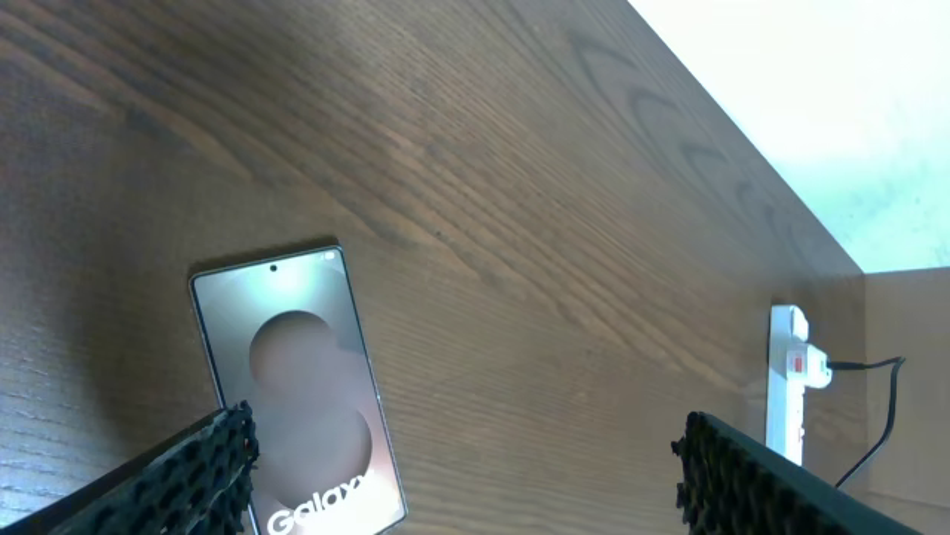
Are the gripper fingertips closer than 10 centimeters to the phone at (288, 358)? no
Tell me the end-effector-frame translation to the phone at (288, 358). 9.7 centimeters to the left, 7.8 centimeters down, 13.0 centimeters forward
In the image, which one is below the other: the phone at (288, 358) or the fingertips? the fingertips
